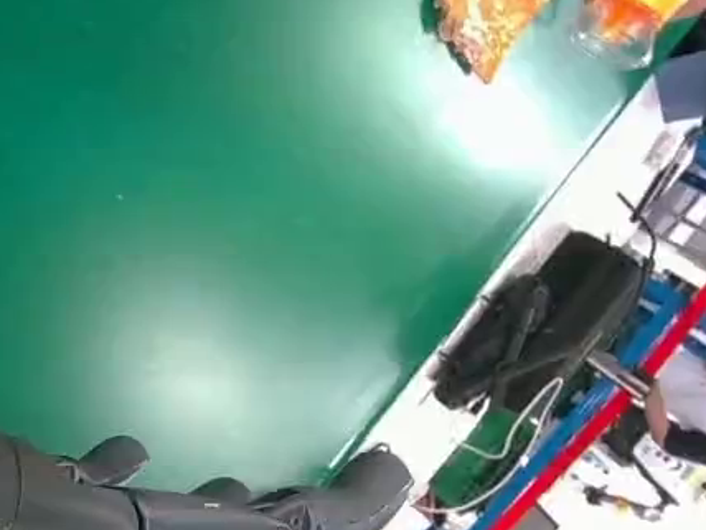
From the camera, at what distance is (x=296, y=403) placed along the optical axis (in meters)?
0.64

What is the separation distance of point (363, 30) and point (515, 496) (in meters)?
2.22

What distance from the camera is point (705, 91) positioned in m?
0.92

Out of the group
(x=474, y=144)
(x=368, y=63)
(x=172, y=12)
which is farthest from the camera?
(x=474, y=144)

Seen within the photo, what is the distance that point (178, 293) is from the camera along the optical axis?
15.70 inches

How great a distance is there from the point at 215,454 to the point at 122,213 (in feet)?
1.00

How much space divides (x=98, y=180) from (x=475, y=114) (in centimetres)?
33.6

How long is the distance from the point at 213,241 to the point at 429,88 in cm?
18.1

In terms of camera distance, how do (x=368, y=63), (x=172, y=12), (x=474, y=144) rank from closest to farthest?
(x=172, y=12) → (x=368, y=63) → (x=474, y=144)

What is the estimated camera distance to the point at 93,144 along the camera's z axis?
28.9 centimetres

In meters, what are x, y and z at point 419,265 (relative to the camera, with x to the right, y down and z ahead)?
(0.057, 0.001, 0.665)

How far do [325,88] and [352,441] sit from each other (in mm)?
532

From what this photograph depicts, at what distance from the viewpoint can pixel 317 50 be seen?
0.37 meters

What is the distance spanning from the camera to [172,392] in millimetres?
460

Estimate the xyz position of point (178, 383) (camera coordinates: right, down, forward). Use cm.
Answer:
(-11.6, 7.9, 46.0)

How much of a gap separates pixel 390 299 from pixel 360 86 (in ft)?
0.90

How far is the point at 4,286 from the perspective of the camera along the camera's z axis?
29.3cm

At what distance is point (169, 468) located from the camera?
52.3cm

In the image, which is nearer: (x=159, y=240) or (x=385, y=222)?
(x=159, y=240)

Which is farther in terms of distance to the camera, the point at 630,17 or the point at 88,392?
the point at 630,17

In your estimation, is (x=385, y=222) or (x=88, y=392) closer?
(x=88, y=392)

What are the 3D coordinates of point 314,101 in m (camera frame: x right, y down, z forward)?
(-0.022, -0.088, 0.393)

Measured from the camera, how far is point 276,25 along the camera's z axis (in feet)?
1.10
